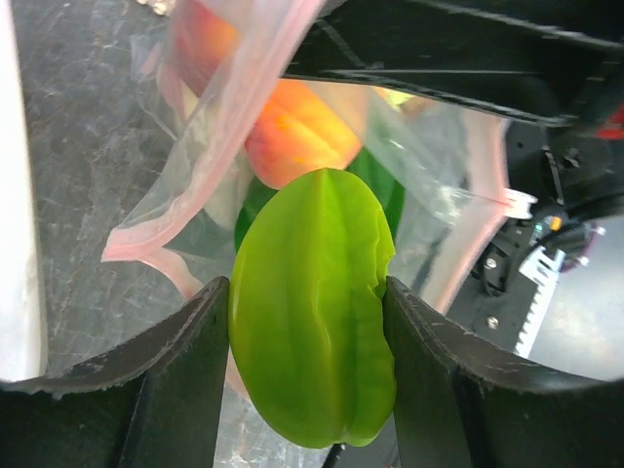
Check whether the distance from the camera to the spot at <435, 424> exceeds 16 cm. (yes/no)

No.

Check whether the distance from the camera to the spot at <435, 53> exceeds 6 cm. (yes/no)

Yes.

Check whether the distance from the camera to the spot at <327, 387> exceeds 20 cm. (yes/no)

No.

